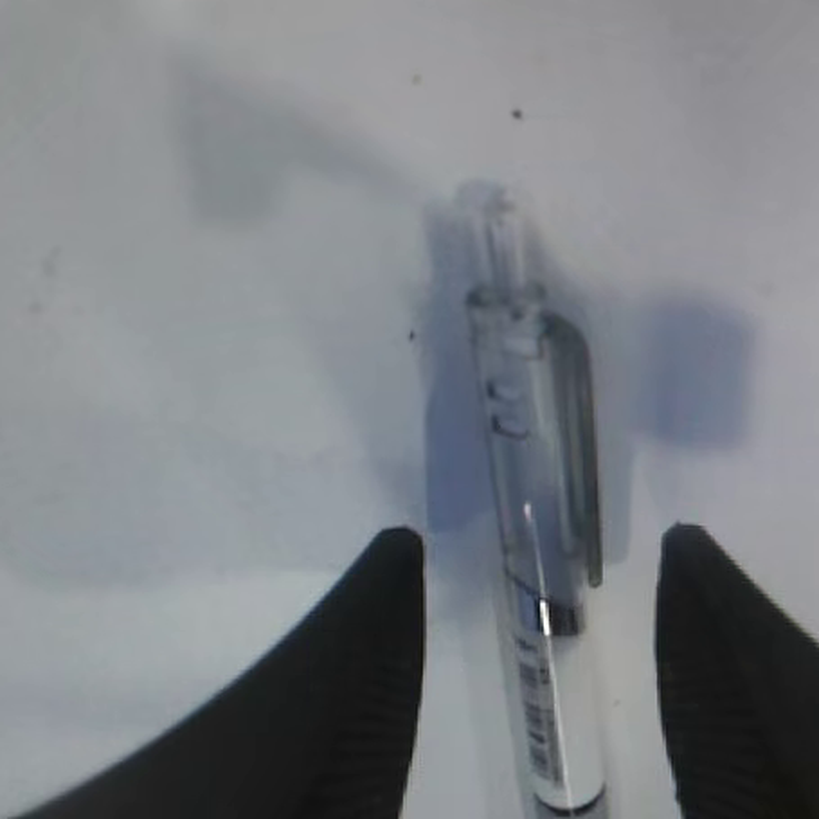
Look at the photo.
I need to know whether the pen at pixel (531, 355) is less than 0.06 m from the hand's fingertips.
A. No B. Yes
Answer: B
